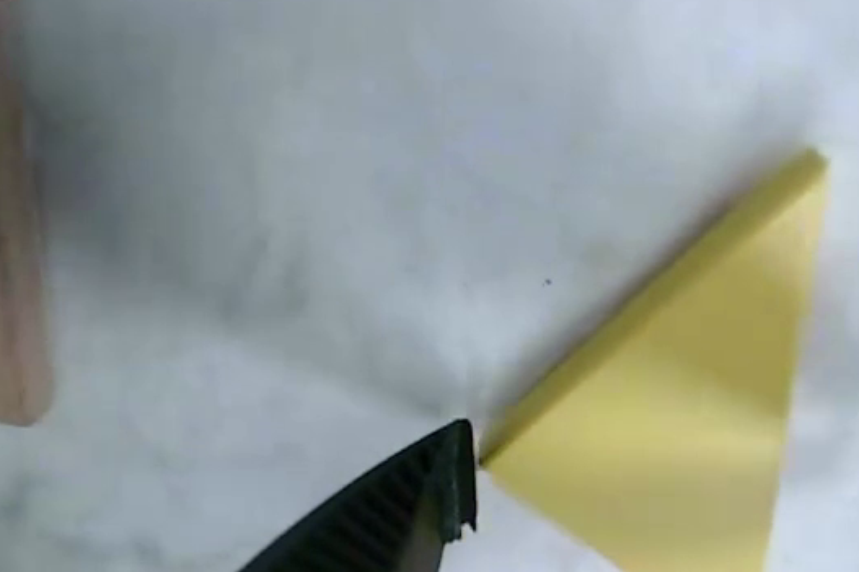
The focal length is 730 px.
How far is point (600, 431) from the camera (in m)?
0.120
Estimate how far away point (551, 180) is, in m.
0.101
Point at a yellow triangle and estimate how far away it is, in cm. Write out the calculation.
Pixel: (675, 440)
Edges: (556, 364), (791, 405)
Size in the image = √((791 - 556)² + (405 - 364)²) = 239 px
Actual size ≈ 3.8 cm
Distance = focal length × actual size / size in the image = 730 × 3.8 / 239 = 11.6 cm
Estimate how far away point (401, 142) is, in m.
0.099
